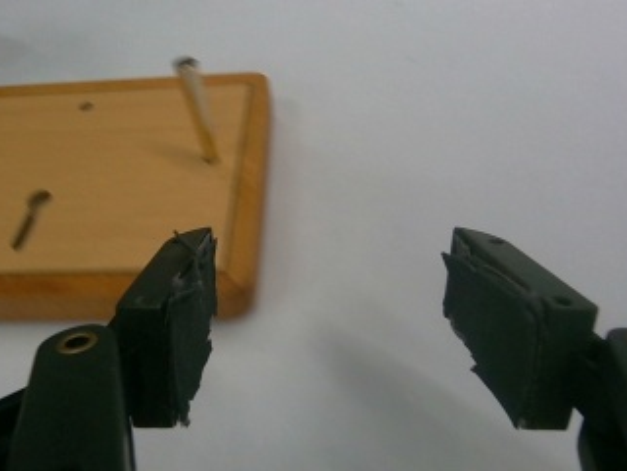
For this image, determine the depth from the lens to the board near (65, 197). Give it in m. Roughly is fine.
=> 0.16m
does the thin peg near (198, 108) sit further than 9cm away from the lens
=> Yes
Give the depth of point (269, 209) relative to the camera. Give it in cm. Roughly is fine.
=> 18cm
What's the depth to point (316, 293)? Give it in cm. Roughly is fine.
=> 16cm
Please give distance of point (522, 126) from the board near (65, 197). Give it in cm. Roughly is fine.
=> 20cm
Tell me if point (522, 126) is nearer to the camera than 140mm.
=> No
